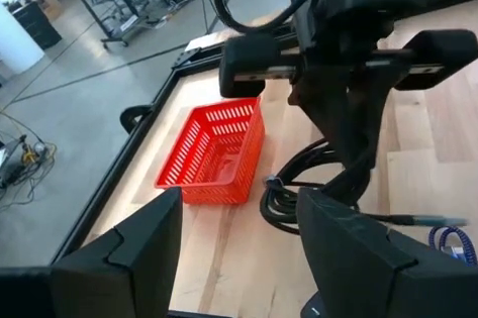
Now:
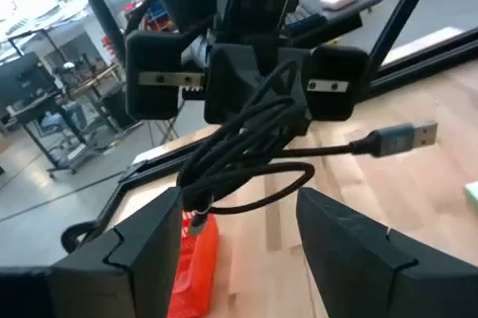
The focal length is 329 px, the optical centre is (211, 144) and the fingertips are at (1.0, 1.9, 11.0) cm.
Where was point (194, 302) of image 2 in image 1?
[236, 192]
